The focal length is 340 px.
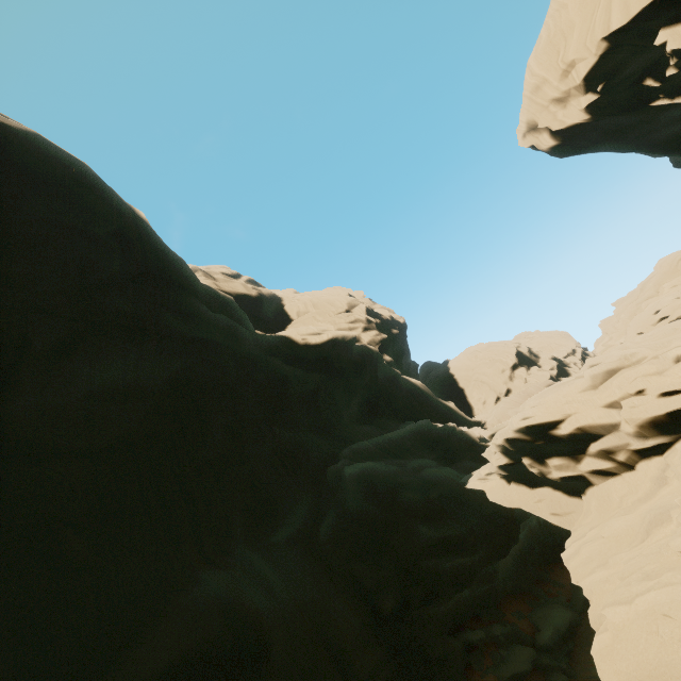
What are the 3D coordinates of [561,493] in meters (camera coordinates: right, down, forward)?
(7.02, 4.85, 10.82)

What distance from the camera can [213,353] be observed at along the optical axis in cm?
2136

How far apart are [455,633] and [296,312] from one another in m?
45.0

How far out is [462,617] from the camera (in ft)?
60.8

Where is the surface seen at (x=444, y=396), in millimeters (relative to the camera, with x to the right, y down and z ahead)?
(15720, 8465, 51594)

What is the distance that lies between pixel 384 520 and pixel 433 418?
23.7 m

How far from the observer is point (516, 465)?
11273 mm

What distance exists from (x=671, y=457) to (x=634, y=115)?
2172cm

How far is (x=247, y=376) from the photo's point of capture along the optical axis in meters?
23.4

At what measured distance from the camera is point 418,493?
16.6 m

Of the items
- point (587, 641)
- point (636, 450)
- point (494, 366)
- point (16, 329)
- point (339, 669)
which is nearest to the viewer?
point (636, 450)

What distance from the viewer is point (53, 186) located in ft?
57.2

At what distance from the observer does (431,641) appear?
1608 cm

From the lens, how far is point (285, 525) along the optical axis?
17875mm

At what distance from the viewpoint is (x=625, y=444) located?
819 cm

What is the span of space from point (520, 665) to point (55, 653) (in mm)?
17998

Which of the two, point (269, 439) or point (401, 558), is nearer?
point (401, 558)

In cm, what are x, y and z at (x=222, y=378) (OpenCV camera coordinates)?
(-748, 240, 2166)

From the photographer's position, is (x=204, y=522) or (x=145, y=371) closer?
(x=204, y=522)

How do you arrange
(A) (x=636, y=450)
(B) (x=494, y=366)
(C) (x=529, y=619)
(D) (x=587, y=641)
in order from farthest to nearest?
1. (B) (x=494, y=366)
2. (C) (x=529, y=619)
3. (D) (x=587, y=641)
4. (A) (x=636, y=450)

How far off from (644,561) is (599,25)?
23.1m

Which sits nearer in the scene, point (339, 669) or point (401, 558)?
point (339, 669)

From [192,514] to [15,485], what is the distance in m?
6.05
